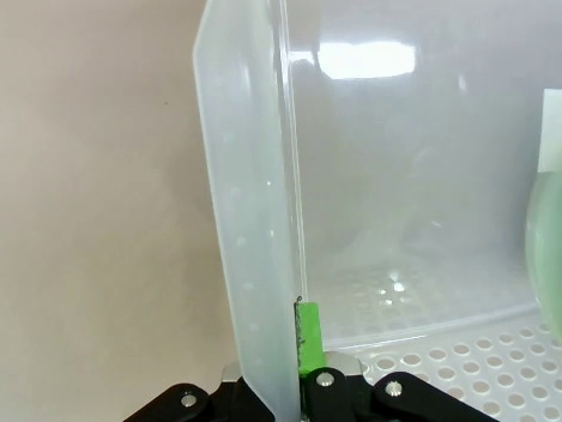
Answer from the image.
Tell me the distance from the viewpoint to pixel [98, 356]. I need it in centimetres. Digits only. 22.0
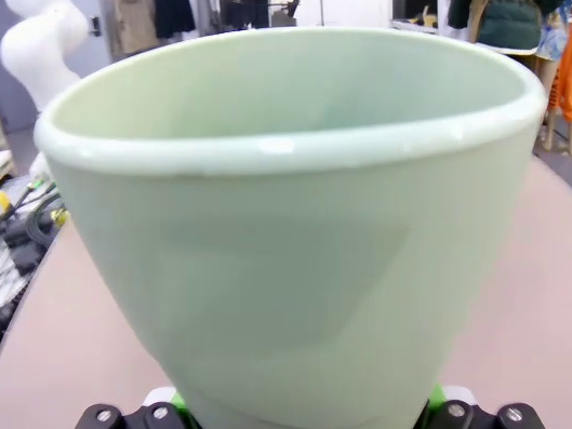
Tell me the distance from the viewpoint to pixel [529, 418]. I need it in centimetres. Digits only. 7.5
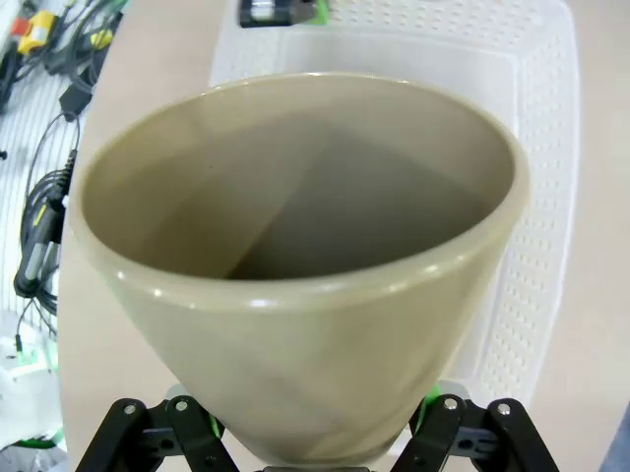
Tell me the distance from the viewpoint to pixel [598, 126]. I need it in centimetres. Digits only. 22.6
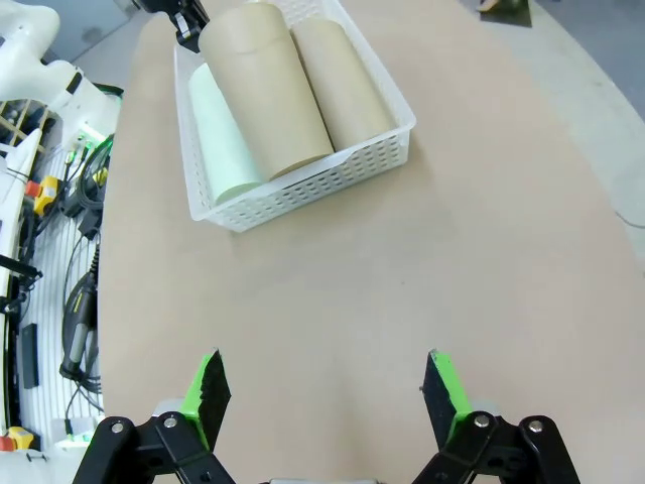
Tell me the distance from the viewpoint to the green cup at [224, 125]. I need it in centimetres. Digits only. 32.4
